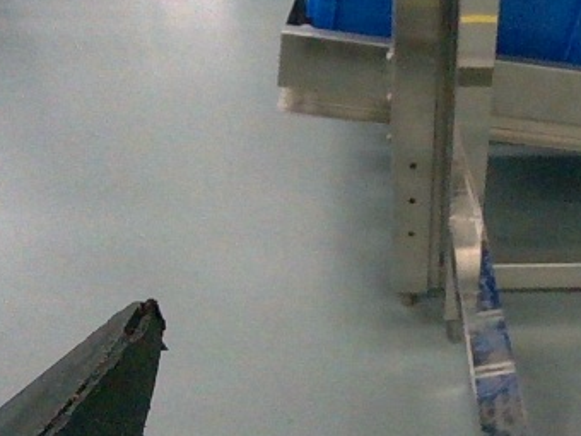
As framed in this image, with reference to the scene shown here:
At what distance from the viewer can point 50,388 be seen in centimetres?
8.6

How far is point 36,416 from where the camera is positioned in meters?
0.081

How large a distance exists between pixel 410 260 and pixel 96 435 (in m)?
0.802

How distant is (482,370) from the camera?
58.6cm

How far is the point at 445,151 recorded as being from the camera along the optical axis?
2.504 ft

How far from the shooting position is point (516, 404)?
55.2 centimetres

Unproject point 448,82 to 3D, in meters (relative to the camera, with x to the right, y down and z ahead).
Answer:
(0.171, -0.146, 0.717)

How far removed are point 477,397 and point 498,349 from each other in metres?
0.057

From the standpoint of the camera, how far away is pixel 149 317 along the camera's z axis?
4.03 inches

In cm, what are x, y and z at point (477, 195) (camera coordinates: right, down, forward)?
(20.7, -2.4, 73.4)

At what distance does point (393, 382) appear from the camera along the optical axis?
0.830 meters

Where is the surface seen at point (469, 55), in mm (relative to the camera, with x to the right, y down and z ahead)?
(176, -160, 649)

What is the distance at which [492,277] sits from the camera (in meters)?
0.675

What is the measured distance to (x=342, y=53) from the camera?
2.551ft
